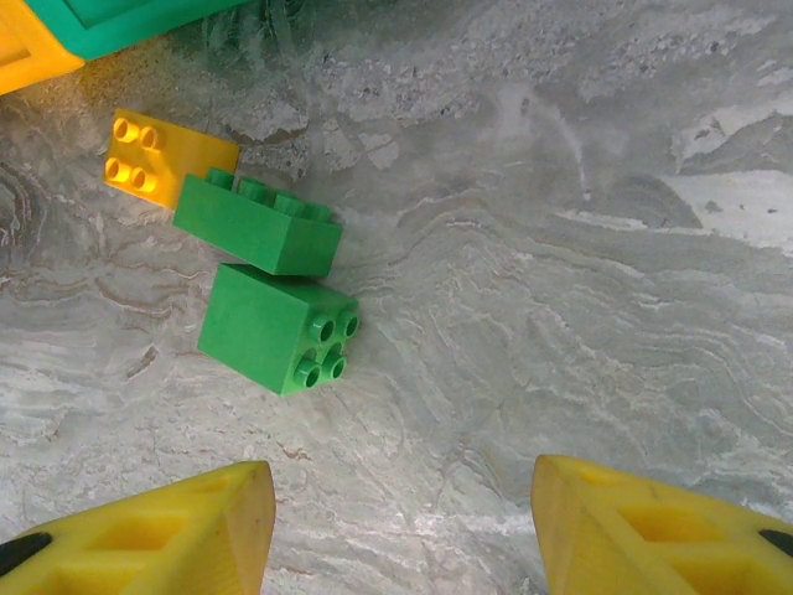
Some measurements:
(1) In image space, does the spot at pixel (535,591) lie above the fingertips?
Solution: no
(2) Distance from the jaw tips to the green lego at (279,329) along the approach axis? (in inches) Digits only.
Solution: 2.5
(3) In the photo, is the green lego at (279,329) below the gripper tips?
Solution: no
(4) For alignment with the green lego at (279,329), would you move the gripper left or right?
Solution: left
